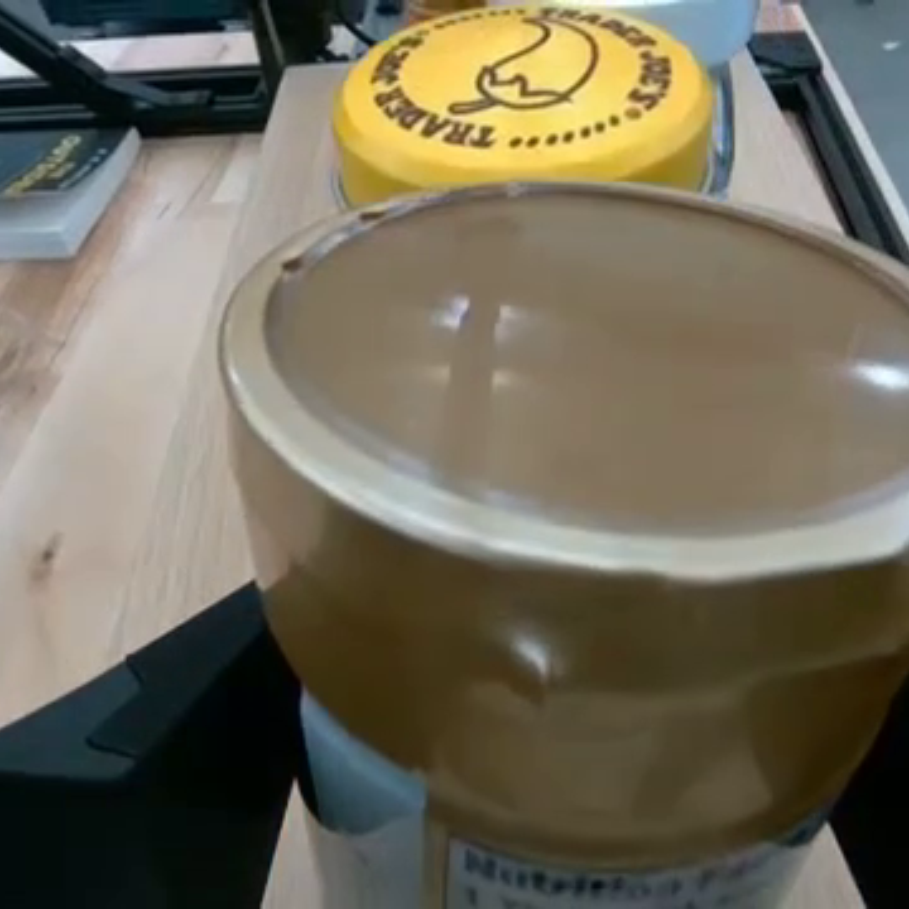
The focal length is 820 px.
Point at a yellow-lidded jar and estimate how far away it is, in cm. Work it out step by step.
Pixel: (511, 92)
Edges: (336, 110), (709, 93)
Size in the image = sqrt((709 - 336)**2 + (110 - 93)**2) = 373 px
Real size ~ 4.5 cm
Depth = focal length * real size / size in the image = 820 * 4.5 / 373 = 9.9 cm
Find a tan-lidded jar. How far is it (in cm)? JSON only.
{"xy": [629, 420], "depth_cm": 6.7}
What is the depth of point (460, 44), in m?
0.105
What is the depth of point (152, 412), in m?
0.432
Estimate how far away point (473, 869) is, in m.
0.069
